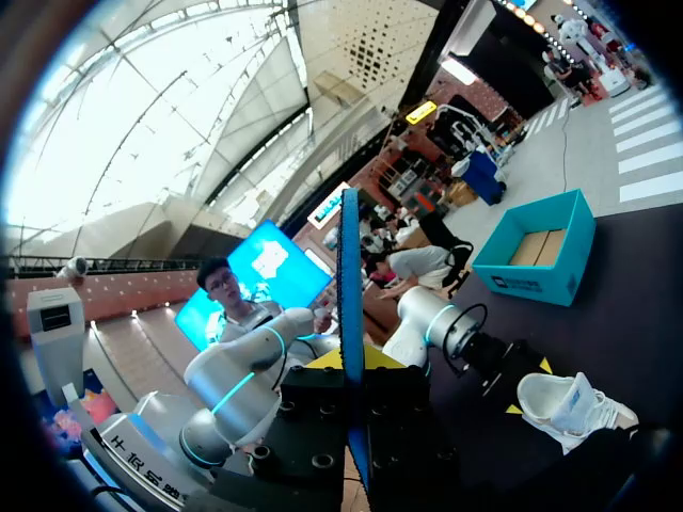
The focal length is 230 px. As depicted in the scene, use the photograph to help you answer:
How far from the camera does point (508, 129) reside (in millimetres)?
4399

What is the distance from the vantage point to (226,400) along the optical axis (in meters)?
0.278

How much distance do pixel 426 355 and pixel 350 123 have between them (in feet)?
22.743

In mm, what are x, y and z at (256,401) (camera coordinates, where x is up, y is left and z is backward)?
(-237, 170, -303)

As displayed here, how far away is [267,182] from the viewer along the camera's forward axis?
19.398 feet

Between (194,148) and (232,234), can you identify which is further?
(232,234)

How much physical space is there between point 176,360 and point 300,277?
2.351 meters

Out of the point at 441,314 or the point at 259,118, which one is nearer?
the point at 441,314

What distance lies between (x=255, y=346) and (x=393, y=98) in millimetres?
7405

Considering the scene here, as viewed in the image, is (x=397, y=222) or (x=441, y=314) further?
(x=397, y=222)

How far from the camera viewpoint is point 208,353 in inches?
12.72

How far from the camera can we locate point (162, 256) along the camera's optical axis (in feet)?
13.047

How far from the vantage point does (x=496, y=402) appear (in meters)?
0.370

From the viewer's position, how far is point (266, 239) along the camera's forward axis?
1475 mm

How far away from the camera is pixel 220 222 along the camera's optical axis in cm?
527.5

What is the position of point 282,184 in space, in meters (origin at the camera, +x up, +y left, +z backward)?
(2.328, 2.196, -6.130)

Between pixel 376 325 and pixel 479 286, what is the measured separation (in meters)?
2.382
